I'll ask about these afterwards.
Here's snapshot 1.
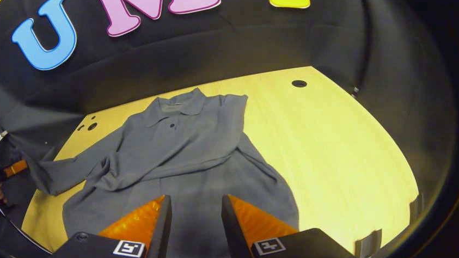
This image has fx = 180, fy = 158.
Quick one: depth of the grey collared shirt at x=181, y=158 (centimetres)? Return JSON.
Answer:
{"value_cm": 37.4}
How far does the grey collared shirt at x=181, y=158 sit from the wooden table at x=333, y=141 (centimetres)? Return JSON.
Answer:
{"value_cm": 35.3}
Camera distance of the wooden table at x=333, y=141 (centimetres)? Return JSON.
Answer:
{"value_cm": 35.0}
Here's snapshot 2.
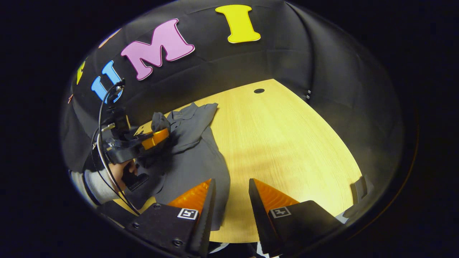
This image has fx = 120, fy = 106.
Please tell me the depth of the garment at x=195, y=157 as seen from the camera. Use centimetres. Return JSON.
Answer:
{"value_cm": 32.9}
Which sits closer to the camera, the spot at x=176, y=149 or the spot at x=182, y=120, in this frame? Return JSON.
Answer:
{"value": "spot at x=176, y=149"}
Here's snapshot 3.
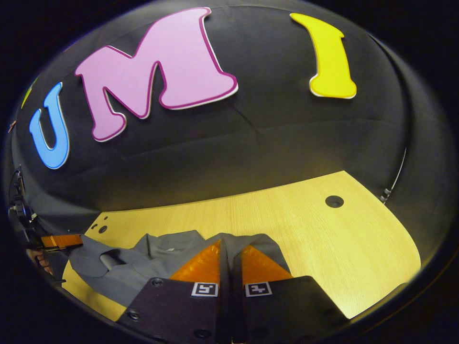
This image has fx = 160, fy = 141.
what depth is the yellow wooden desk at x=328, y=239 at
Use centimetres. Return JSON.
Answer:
{"value_cm": 24.8}
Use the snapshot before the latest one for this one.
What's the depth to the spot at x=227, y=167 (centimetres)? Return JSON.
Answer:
{"value_cm": 27.2}
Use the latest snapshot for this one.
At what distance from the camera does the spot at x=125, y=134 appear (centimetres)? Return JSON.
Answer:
{"value_cm": 28.0}
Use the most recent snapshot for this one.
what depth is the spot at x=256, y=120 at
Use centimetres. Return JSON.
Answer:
{"value_cm": 30.1}
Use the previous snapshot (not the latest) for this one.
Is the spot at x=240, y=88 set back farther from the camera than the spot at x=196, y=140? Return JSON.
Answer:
{"value": true}
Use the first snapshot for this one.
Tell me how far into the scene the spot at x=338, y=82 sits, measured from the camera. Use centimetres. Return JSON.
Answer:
{"value_cm": 63.3}
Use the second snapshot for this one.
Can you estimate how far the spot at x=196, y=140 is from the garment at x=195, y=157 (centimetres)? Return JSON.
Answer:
{"value_cm": 7.3}
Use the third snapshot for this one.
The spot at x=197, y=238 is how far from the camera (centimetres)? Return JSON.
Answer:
{"value_cm": 33.3}
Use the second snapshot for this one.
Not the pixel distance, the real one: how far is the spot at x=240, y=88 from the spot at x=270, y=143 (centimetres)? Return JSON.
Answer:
{"value_cm": 46.4}
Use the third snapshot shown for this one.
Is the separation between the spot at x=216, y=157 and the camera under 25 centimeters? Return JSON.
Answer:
{"value": false}
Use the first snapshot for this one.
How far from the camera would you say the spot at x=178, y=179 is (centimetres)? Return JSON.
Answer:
{"value_cm": 33.7}
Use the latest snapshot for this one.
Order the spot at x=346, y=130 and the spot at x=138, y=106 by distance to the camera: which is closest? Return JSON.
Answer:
{"value": "spot at x=138, y=106"}
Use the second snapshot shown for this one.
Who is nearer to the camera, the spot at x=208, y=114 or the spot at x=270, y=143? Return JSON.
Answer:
{"value": "spot at x=270, y=143"}
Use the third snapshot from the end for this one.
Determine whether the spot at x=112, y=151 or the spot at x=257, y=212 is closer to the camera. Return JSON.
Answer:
{"value": "spot at x=257, y=212"}
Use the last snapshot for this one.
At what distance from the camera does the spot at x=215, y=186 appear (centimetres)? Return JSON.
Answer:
{"value_cm": 43.9}
